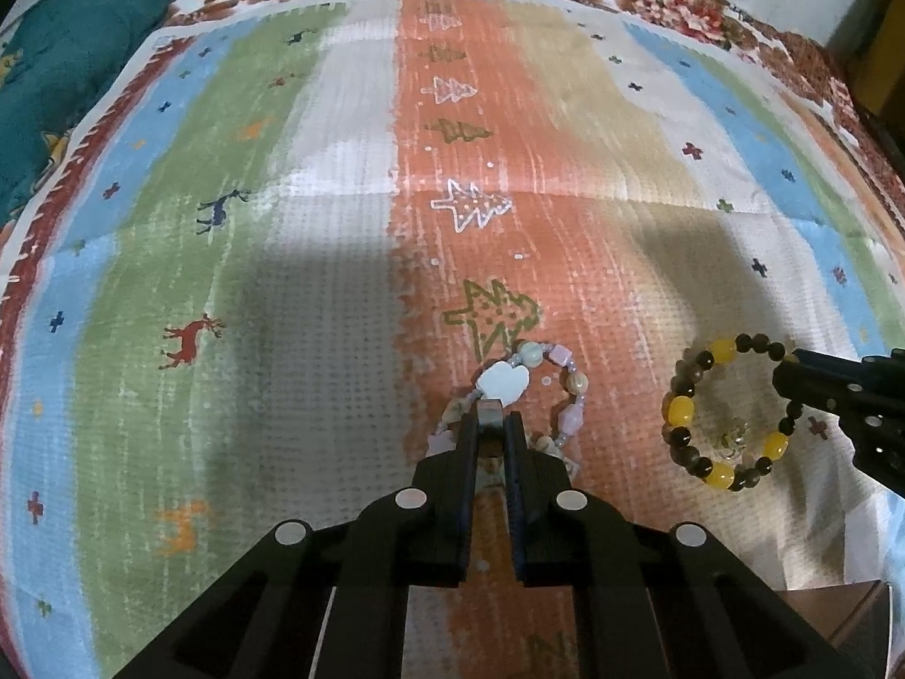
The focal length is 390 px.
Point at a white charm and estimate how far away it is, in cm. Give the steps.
Position in the image: (505, 381)
Edges: (484, 371), (523, 391)
Apparent size = sqrt((523 - 484)^2 + (391 - 371)^2) = 44 px
Actual size ≈ 1.8 cm
Depth = focal length * actual size / apparent size = 390 * 1.8 / 44 = 16.0 cm
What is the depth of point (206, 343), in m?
0.138
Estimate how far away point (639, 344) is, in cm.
17.4
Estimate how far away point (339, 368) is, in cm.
14.5
